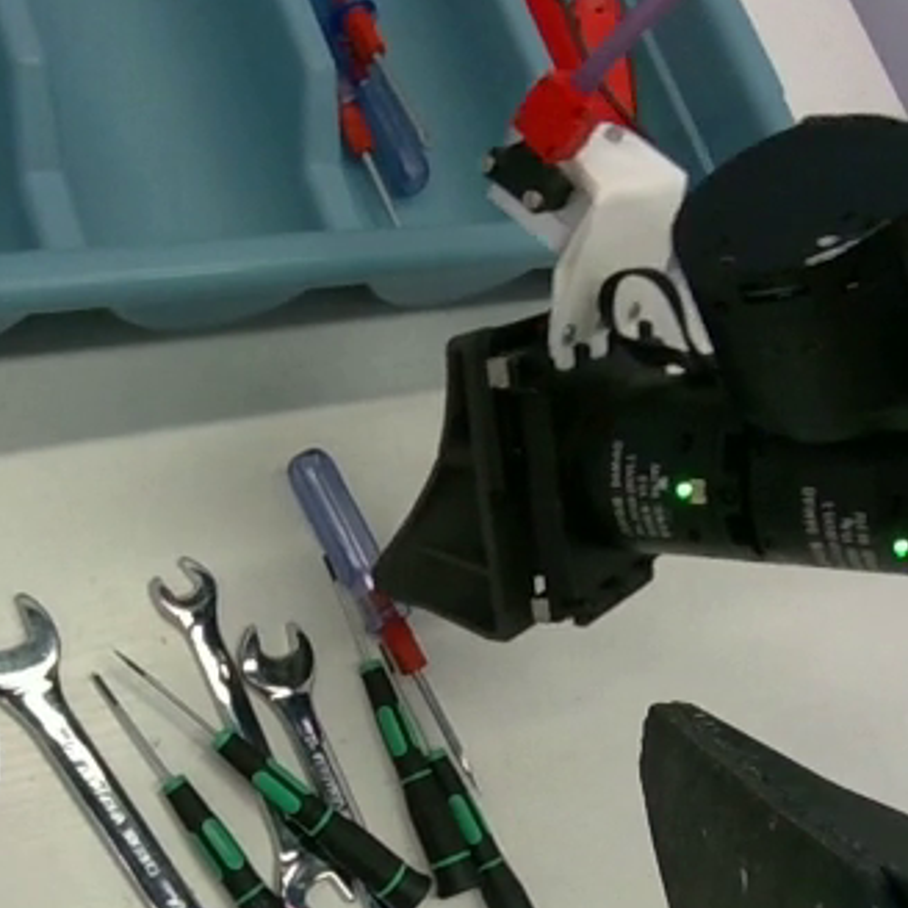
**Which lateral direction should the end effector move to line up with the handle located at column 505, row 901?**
right

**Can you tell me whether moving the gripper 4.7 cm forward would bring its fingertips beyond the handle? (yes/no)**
no

